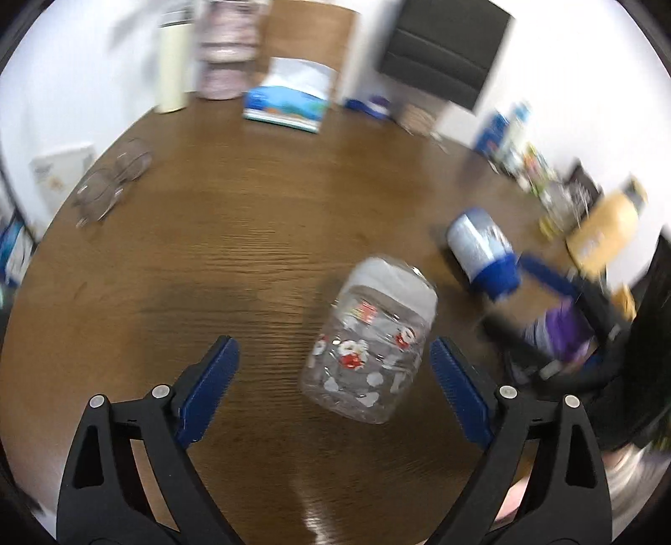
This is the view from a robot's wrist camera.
(1) How far is the point at x=299, y=312 from where the picture was taken? In m, please. Digits only.
Solution: 0.200
(2) Measure the straight-line distance from the brown table seen at x=252, y=235 to the point at x=370, y=297. In m, please. Digits only.
Solution: 0.138
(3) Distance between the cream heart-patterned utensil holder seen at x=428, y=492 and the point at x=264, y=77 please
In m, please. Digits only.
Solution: no cream heart-patterned utensil holder in view
